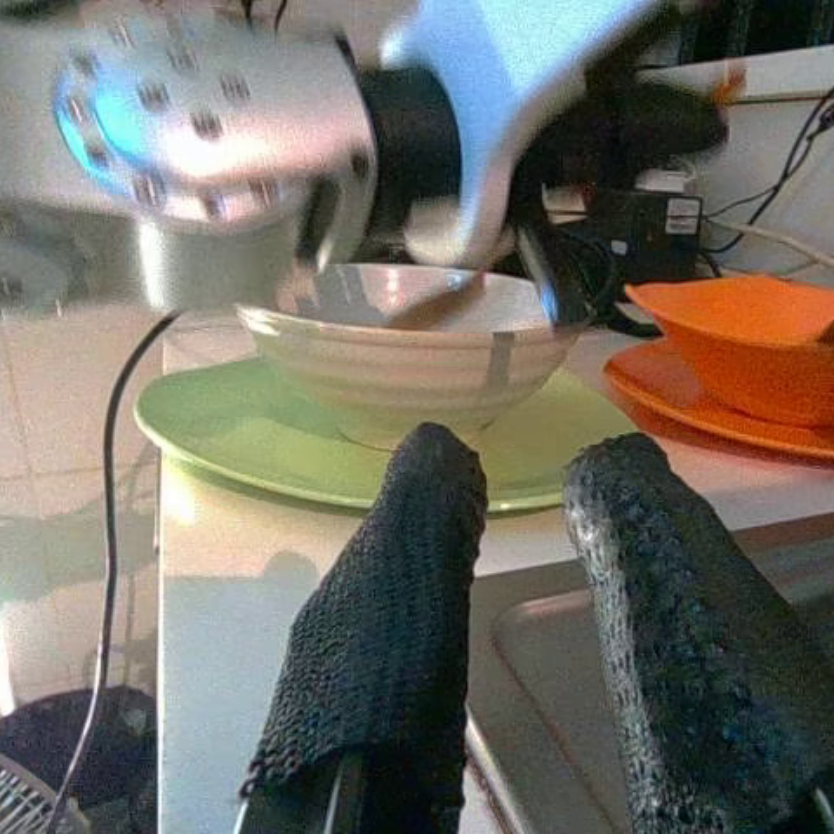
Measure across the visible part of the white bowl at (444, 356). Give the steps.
True span ≈ 12.1 cm
Edge pixels: (263, 356), (565, 356)
Span in the image = 565 − 263 = 302 px
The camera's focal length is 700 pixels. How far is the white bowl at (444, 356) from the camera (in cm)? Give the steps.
Distance from the camera = focal length × true span ÷ span in the image = 700 × 12.1 ÷ 302 = 28.0 cm
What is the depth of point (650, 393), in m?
0.404
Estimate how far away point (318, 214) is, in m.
0.174
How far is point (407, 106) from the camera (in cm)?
17.2
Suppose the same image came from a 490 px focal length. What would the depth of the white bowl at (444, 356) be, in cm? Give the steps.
Distance from the camera = focal length × true span ÷ span in the image = 490 × 12.1 ÷ 302 = 19.6 cm
